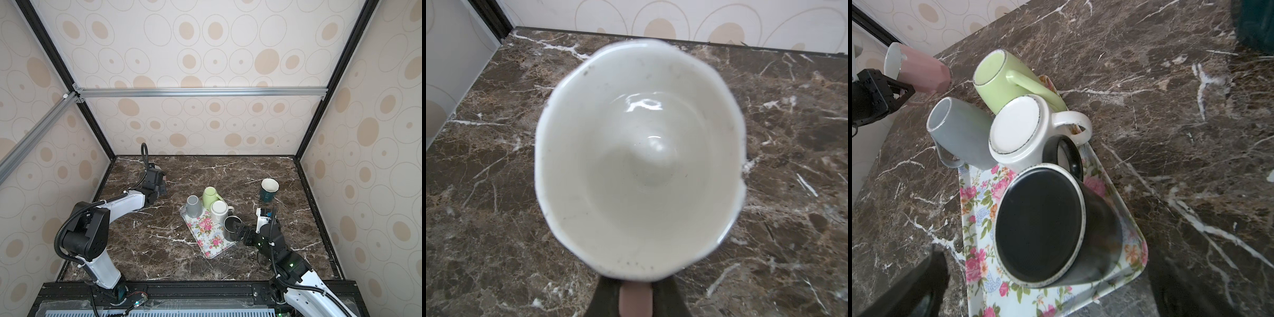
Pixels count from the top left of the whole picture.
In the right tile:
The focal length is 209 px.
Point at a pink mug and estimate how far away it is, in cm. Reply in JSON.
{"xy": [920, 69], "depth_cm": 43.8}
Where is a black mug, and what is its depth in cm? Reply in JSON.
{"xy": [1039, 225], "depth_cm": 14.7}
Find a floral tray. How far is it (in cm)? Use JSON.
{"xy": [977, 279], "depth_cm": 26.4}
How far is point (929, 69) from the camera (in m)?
0.45
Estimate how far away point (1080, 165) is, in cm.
23.0
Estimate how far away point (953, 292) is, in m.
0.28
